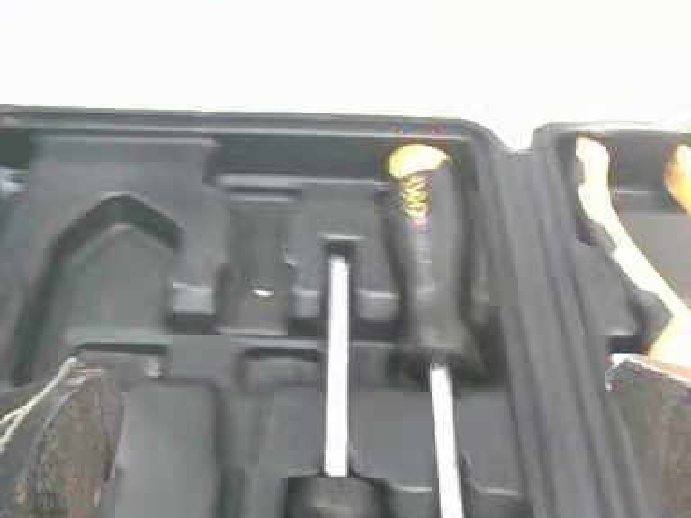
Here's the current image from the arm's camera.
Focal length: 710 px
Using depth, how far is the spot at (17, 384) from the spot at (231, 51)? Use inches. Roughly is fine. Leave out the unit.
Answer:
8
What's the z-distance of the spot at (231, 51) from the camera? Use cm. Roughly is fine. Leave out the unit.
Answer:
34
